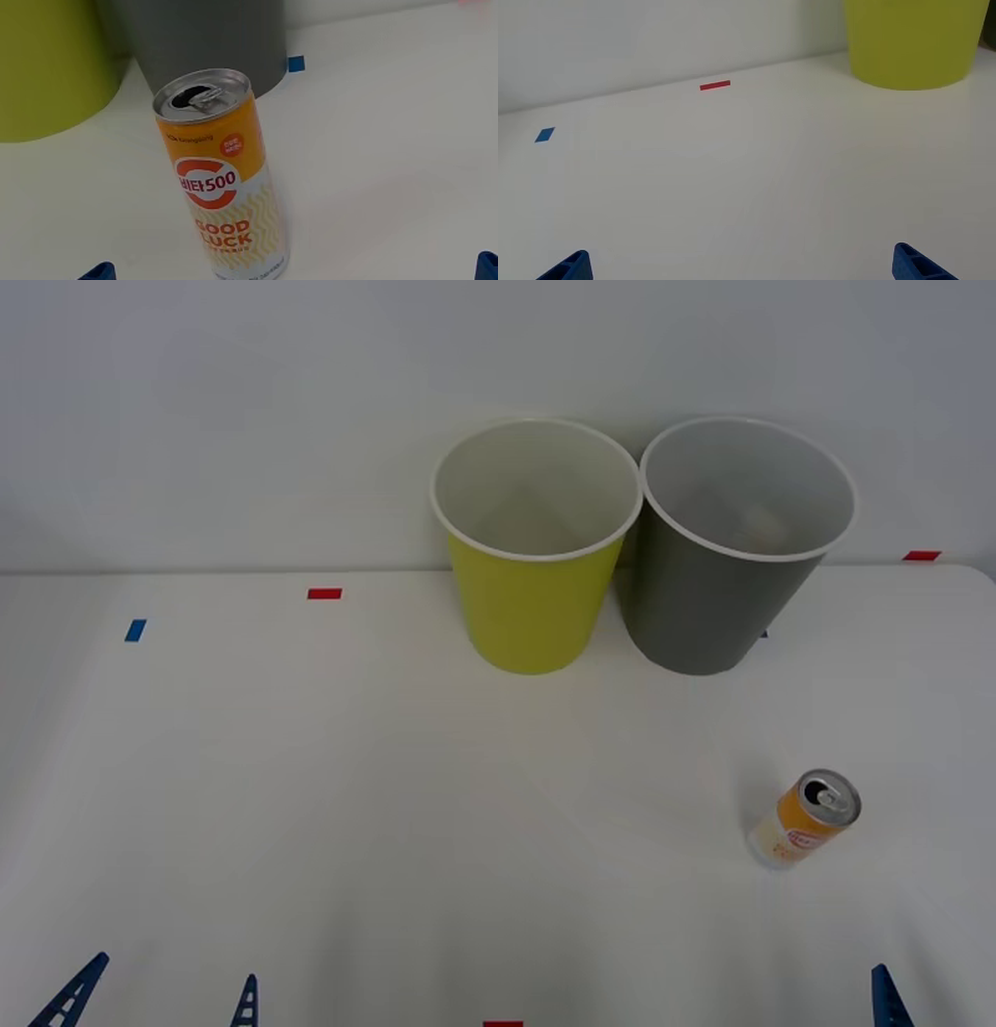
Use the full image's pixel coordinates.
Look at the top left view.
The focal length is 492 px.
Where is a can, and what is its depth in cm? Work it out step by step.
Position in the image: (224, 182)
Edge pixels: (183, 191), (267, 170)
Apparent size = sqrt((267 - 183)^2 + (191 - 170)^2) = 87 px
True size ≈ 4.7 cm
Depth = focal length * true size / apparent size = 492 * 4.7 / 87 = 26.6 cm
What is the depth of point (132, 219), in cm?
38.2
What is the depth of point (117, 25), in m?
0.60
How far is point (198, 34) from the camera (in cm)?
45.0
